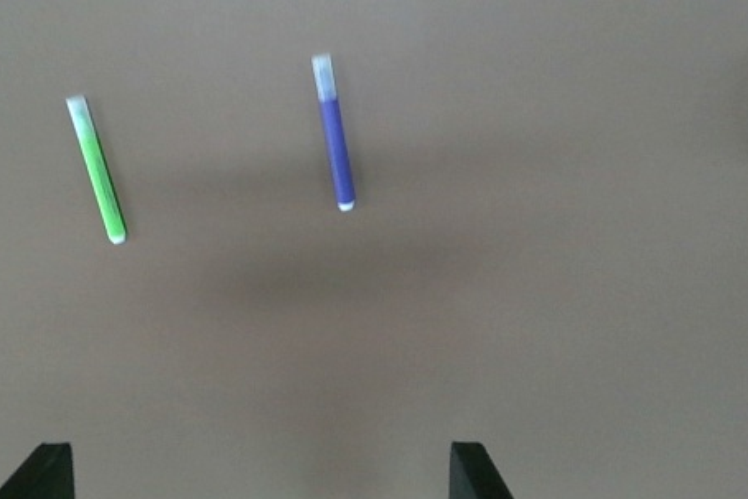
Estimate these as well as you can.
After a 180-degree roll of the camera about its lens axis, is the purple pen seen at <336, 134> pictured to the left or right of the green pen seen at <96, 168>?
left
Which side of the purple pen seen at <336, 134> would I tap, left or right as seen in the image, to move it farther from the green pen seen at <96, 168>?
left
